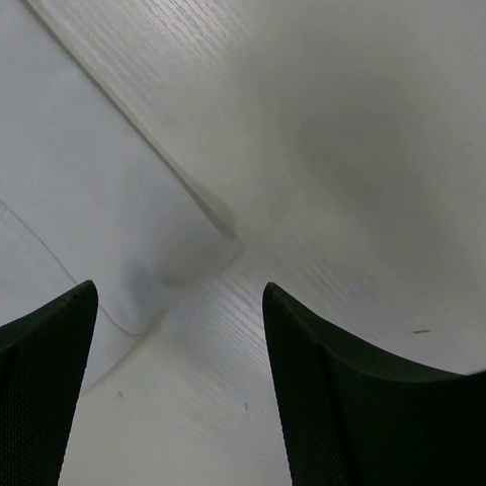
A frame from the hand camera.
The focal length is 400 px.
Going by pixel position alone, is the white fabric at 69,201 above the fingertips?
Yes
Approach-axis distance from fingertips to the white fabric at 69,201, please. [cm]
4.8 centimeters
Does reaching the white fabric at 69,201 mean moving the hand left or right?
Left
